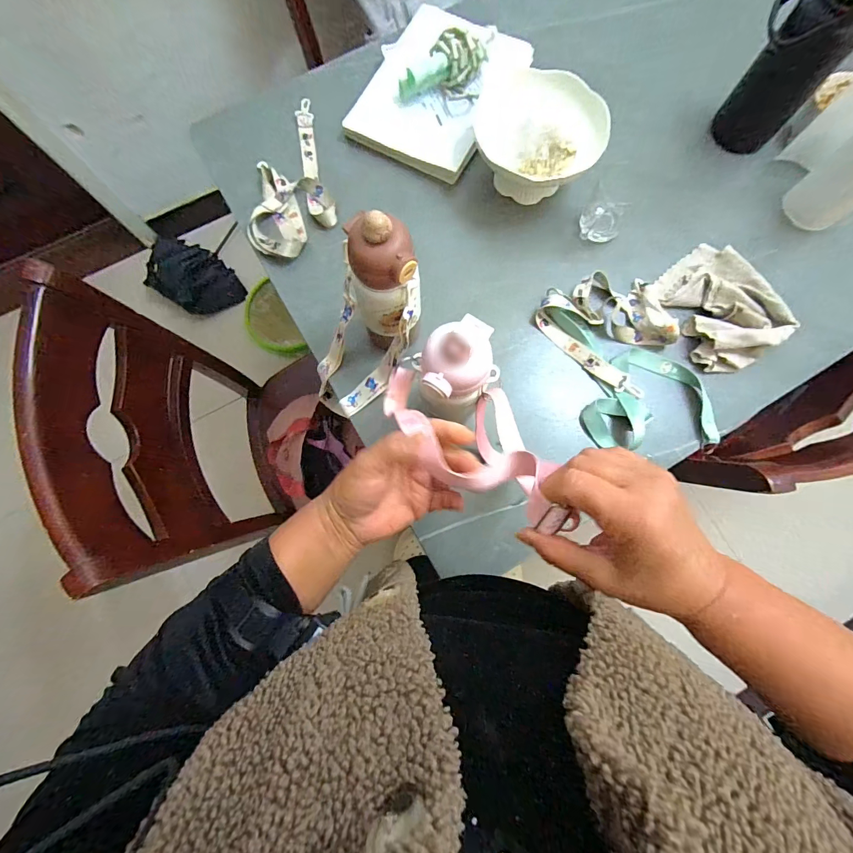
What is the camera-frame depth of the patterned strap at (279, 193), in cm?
63.8
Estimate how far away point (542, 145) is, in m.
0.531
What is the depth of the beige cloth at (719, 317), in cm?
58.3
